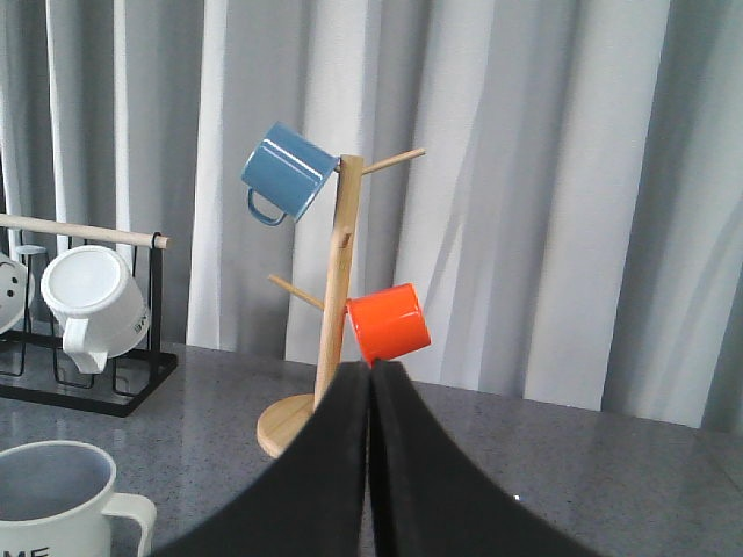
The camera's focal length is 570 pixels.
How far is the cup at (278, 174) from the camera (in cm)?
49.6
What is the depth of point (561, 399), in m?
0.723
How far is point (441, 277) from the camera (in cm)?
70.0
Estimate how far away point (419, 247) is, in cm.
69.9
